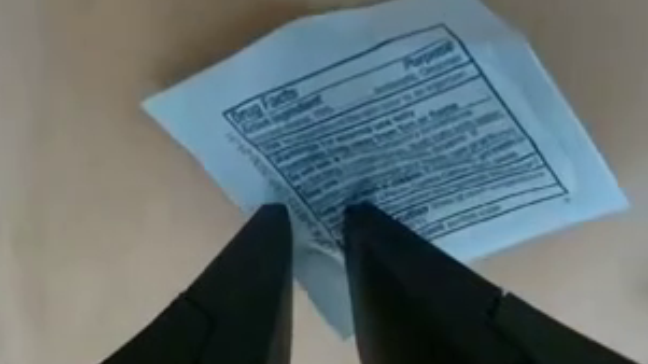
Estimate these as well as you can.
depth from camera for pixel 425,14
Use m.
Roughly 0.087 m from the viewpoint.
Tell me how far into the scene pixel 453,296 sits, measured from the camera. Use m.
Estimated at 0.080 m.
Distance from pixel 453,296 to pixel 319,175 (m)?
approx 0.028 m
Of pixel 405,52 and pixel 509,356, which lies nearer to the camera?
Pixel 509,356 is in front.
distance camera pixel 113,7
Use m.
The depth is 0.087 m.
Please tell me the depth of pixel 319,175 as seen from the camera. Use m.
Estimated at 0.100 m.
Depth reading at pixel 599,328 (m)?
That's 0.112 m.
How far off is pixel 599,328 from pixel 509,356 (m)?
Close to 0.052 m.
